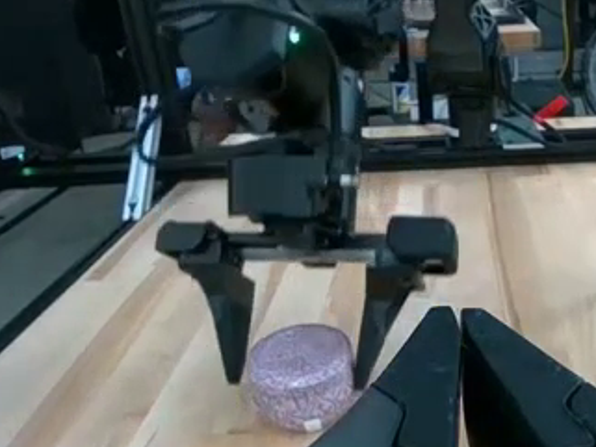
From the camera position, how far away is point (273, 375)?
1.131 feet

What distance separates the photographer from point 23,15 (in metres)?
3.18

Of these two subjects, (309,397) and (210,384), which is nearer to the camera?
(309,397)

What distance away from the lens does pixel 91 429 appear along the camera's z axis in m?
0.39

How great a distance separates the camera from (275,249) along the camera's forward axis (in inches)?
14.25

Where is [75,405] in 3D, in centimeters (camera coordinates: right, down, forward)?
(-13.8, 11.6, 41.3)

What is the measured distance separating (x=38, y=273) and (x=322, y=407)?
8.305 feet

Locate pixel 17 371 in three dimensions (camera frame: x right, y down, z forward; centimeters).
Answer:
(-19.1, 10.4, 46.0)

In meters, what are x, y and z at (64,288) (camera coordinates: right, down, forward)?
(-0.197, 0.057, 0.566)

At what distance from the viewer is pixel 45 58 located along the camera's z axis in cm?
331.8

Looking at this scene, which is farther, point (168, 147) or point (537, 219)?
point (168, 147)

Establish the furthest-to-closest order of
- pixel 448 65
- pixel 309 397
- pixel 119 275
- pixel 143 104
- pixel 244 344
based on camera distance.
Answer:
1. pixel 143 104
2. pixel 448 65
3. pixel 119 275
4. pixel 244 344
5. pixel 309 397

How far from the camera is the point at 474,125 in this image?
69.8 centimetres

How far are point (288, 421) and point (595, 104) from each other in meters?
3.40

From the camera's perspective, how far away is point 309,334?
0.37 m

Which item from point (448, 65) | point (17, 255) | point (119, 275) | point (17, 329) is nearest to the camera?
point (17, 329)

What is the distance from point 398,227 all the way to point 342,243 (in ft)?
0.11

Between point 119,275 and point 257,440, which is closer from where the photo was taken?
point 257,440

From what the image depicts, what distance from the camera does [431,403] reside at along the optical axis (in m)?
0.07

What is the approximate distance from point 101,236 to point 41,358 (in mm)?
206

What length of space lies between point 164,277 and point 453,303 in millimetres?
256

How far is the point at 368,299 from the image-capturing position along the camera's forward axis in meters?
0.36
